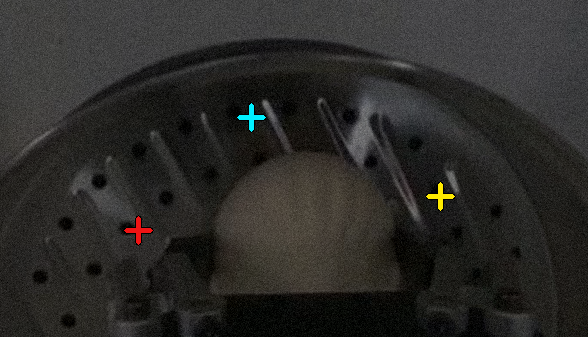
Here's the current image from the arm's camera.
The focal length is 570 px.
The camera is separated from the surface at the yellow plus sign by 28 centimetres.
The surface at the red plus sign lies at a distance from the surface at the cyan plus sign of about 7 centimetres.
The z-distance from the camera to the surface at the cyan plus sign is 26 centimetres.
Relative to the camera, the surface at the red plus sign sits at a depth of 26 centimetres.
